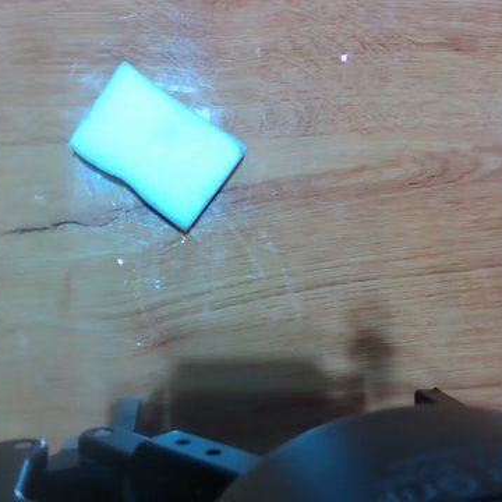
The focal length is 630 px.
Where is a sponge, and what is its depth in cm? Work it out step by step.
Location: (144, 138)
Opposite edges: (96, 102), (217, 190)
Span in the image = √((217 - 96)² + (190 - 102)²) = 150 px
True span ≈ 9.4 cm
Distance = focal length · true span / span in the image = 630 · 9.4 / 150 = 39.5 cm
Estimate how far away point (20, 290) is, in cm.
42.8
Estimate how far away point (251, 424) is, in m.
0.43
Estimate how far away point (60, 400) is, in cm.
43.0
